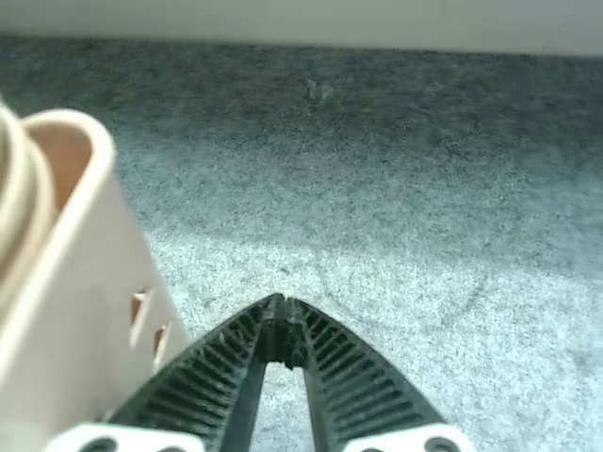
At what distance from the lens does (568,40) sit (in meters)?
0.297

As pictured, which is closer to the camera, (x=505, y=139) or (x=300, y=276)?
(x=300, y=276)

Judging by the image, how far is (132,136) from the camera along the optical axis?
0.300 metres

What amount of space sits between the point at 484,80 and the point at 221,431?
296 mm

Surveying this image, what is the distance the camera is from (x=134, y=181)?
27.8 centimetres

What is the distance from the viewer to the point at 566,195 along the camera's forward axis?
0.809 feet

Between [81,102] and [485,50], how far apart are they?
304 millimetres

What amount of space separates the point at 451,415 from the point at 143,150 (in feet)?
0.809

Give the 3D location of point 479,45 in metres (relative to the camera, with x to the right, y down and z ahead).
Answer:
(0.121, -0.132, 0.311)

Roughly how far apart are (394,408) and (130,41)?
0.370 m

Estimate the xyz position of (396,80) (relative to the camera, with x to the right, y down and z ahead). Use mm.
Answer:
(60, -105, 307)

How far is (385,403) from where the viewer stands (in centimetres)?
8.5

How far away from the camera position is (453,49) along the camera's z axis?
31.7 centimetres

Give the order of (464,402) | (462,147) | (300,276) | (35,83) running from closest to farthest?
(464,402), (300,276), (462,147), (35,83)

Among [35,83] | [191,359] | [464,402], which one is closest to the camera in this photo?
[191,359]

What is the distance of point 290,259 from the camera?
24.0cm

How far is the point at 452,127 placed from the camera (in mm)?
280

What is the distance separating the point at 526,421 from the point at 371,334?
0.252 feet

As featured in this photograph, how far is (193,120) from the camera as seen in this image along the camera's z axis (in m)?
0.302

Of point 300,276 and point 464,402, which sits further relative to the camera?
point 300,276

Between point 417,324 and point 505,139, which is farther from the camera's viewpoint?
point 505,139

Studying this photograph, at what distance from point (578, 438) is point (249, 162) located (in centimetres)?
22.7

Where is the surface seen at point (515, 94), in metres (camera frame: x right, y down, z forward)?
(0.138, -0.090, 0.291)
